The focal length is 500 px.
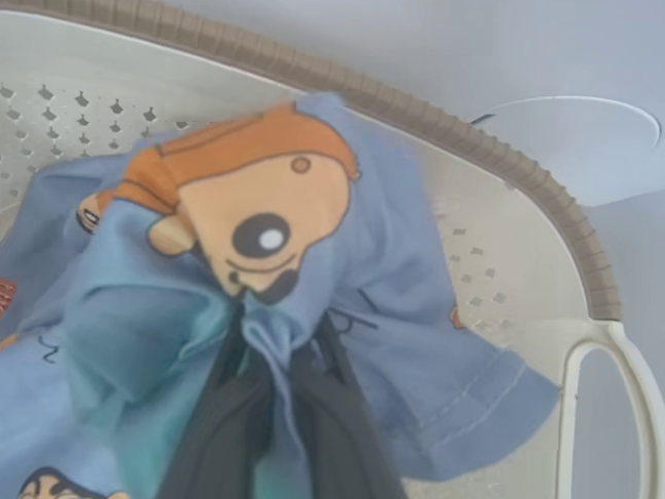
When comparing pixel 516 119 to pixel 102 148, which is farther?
pixel 516 119

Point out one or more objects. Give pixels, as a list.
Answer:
- cloth (132,342)

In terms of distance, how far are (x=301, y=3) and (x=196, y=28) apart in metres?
0.058

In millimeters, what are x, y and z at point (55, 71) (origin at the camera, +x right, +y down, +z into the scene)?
(-89, -57, 153)

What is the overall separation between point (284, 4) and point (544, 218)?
0.432 feet

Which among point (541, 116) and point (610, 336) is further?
point (541, 116)

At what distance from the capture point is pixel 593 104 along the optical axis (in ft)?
0.811

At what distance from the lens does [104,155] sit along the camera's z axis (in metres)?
0.203

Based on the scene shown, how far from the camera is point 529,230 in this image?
210mm

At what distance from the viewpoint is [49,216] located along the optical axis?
0.196 m

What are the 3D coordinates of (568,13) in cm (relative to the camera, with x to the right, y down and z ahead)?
(8.6, -8.6, 18.5)

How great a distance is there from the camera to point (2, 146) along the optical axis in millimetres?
186

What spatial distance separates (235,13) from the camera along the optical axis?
19.6 centimetres

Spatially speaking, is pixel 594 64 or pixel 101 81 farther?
pixel 594 64

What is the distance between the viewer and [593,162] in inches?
12.49

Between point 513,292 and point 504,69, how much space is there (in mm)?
98

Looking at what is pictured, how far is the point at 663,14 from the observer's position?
181 mm

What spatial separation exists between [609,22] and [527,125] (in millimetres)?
90
